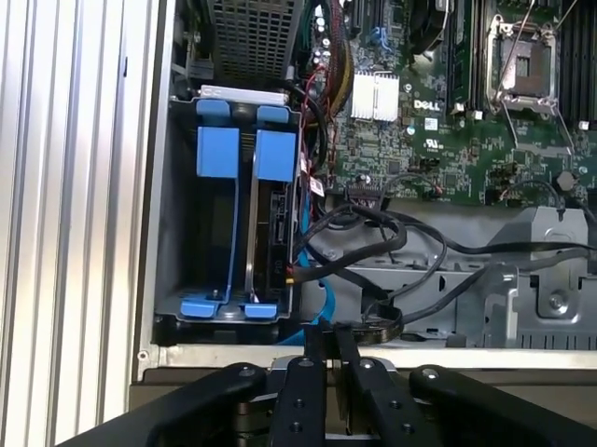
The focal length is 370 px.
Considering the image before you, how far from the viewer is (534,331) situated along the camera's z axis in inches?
10.81

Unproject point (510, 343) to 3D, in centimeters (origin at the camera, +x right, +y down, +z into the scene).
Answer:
(12.0, 6.5, 20.7)

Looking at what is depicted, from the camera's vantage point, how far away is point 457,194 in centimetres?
35.9

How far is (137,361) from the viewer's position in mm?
171

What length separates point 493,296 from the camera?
22.5 centimetres

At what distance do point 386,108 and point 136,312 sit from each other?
27.6 cm

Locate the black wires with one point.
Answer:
(374,232)

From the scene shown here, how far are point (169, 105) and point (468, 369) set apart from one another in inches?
8.14

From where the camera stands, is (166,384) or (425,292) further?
(425,292)

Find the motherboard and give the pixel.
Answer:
[448, 141]

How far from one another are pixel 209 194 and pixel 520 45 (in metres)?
0.344

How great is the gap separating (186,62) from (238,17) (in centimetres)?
4.2

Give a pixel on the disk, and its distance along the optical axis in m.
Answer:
(272, 246), 0.198 m

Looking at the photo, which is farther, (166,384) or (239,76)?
(239,76)

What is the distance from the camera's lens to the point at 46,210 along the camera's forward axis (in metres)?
0.319

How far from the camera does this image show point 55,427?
312 mm

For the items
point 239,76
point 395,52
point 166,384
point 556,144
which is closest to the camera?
point 166,384

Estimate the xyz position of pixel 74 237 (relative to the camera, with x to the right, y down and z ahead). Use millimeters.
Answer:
(-197, 8, 322)

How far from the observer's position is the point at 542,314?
10.89 inches

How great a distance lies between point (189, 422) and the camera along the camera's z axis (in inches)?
3.37

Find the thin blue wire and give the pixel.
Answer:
[322, 312]
